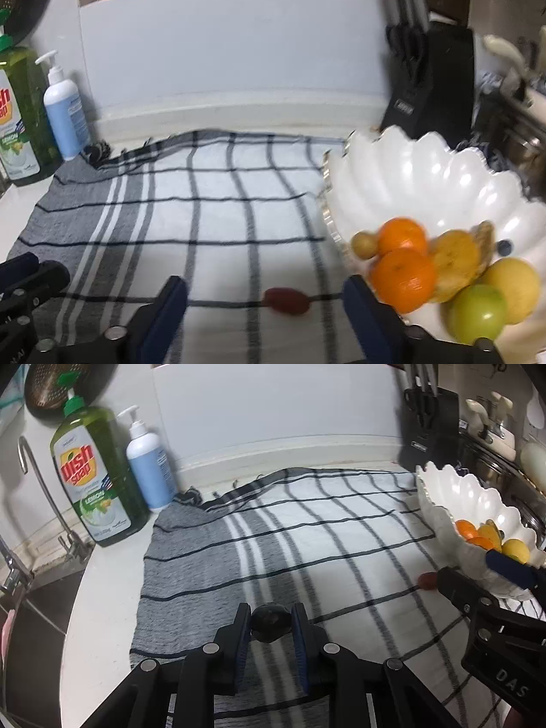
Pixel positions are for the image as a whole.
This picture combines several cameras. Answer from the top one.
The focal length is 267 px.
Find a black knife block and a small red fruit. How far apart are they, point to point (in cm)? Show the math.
Black knife block: at (429, 83), depth ≈ 29.8 cm
Small red fruit: at (286, 301), depth ≈ 18.0 cm
Difference across the image ≈ 32.8 cm
Depth difference = 29.8 - 18.0 = 11.8 cm
Total distance = √(difference across the image² + depth difference²) = √(32.8² + 11.8²) = 34.9 cm
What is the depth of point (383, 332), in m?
0.07
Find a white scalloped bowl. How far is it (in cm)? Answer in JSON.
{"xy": [433, 179], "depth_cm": 27.5}
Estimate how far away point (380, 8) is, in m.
0.32
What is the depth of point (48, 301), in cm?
17.1
